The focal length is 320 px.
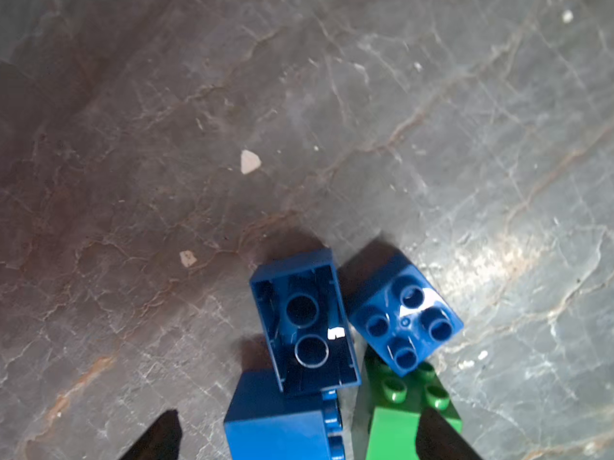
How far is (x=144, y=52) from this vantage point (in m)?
0.129

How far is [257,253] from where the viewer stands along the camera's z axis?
0.463ft

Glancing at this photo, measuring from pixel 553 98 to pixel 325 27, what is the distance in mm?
89

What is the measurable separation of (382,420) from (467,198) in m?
0.087

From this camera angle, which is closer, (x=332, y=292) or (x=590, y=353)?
(x=332, y=292)

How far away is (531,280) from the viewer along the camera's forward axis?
0.139 meters

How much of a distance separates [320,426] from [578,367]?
11.8 centimetres

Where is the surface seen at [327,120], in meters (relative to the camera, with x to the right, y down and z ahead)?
(0.008, -0.040, 0.131)

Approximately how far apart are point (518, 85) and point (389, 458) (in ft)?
0.457

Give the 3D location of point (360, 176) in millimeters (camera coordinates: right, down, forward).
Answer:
(21, -20, 134)

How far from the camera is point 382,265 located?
0.459 ft

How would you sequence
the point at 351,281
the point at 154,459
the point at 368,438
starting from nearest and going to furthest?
the point at 154,459, the point at 368,438, the point at 351,281

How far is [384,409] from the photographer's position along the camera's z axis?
11.7 cm

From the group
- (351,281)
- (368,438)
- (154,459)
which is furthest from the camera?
(351,281)

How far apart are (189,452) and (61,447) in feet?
0.227

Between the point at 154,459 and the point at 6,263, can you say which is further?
the point at 6,263

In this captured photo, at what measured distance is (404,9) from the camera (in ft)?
0.405

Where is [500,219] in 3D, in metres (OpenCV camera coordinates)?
(0.078, -0.004, 0.135)

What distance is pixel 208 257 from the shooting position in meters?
0.142

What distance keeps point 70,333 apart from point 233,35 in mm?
146

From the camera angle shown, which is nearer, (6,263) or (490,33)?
(490,33)

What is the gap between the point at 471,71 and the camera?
126 millimetres

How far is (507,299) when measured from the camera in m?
0.141
